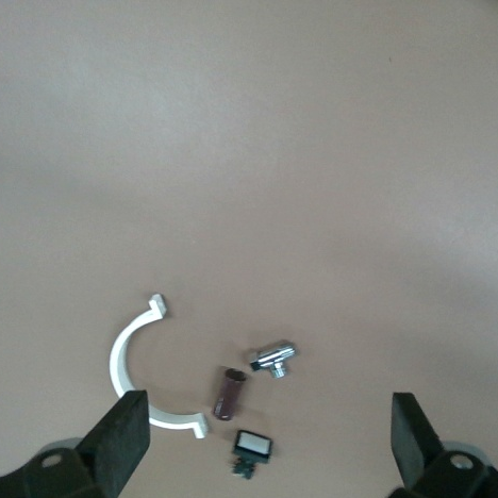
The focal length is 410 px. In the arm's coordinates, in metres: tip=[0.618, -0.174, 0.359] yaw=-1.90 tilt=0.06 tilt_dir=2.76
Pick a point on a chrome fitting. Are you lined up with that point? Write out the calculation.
Chrome fitting: pixel (272, 359)
Going straight down, the gripper lands at: (288, 266)
Offset right in the picture ~ -0.022 m
Offset up in the picture ~ -0.117 m
Picture right, in the arm's axes = (cos(yaw), sin(yaw)) = (cos(-1.90), sin(-1.90)) = (-0.323, -0.946)
Picture up, in the arm's axes = (-sin(yaw), cos(yaw)) = (0.946, -0.323)
Move = offset right * picture right + offset up * picture up = -0.022 * (-0.323, -0.946) + (-0.117) * (0.946, -0.323) = (-0.104, 0.059) m
New position = tip + move = (0.618, -0.174) + (-0.104, 0.059) = (0.514, -0.115) m
Length of the move = sqrt((-0.104)**2 + 0.059**2) = 0.120 m
Lined up (within 0.02 m)? 0.120 >= 0.02, so no
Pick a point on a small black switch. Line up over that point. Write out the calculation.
Small black switch: pixel (252, 450)
Going straight down, the gripper lands at: (288, 266)
Offset right in the picture ~ -0.053 m
Offset up in the picture ~ -0.242 m
Picture right, in the arm's axes = (cos(yaw), sin(yaw)) = (cos(-1.90), sin(-1.90)) = (-0.323, -0.946)
Picture up, in the arm's axes = (-sin(yaw), cos(yaw)) = (0.946, -0.323)
Move = offset right * picture right + offset up * picture up = -0.053 * (-0.323, -0.946) + (-0.242) * (0.946, -0.323) = (-0.212, 0.128) m
New position = tip + move = (0.618, -0.174) + (-0.212, 0.128) = (0.406, -0.046) m
Length of the move = sqrt((-0.212)**2 + 0.128**2) = 0.248 m
Lined up before moving (within 0.02 m)? 0.248 >= 0.02, so no
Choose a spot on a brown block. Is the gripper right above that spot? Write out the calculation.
Brown block: pixel (230, 394)
Going straight down, the gripper lands at: (288, 266)
Offset right in the picture ~ -0.079 m
Offset up in the picture ~ -0.164 m
Picture right, in the arm's axes = (cos(yaw), sin(yaw)) = (cos(-1.90), sin(-1.90)) = (-0.323, -0.946)
Picture up, in the arm's axes = (-sin(yaw), cos(yaw)) = (0.946, -0.323)
Move = offset right * picture right + offset up * picture up = -0.079 * (-0.323, -0.946) + (-0.164) * (0.946, -0.323) = (-0.130, 0.128) m
New position = tip + move = (0.618, -0.174) + (-0.130, 0.128) = (0.488, -0.046) m
Length of the move = sqrt((-0.130)**2 + 0.128**2) = 0.182 m
Lined up (within 0.02 m)? 0.182 >= 0.02, so no
